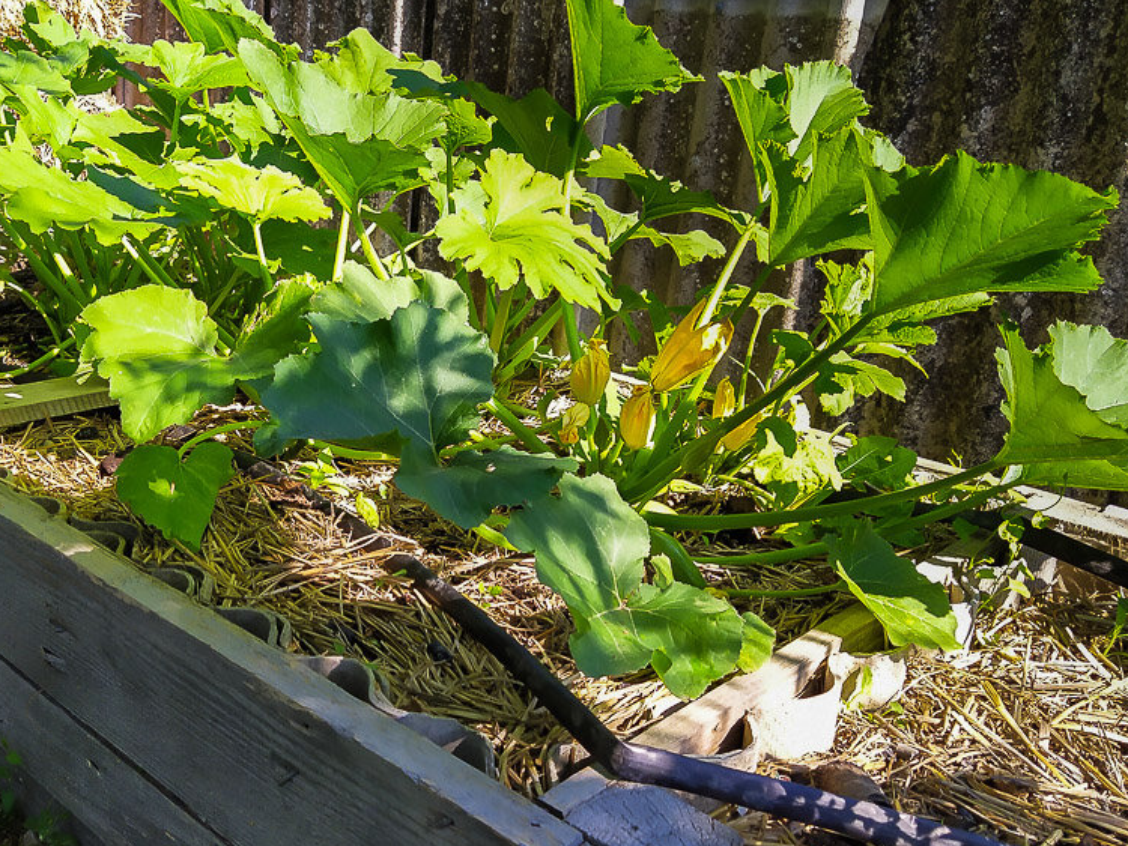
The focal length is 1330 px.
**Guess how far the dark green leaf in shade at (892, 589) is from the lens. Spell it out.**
one hundred seven centimetres

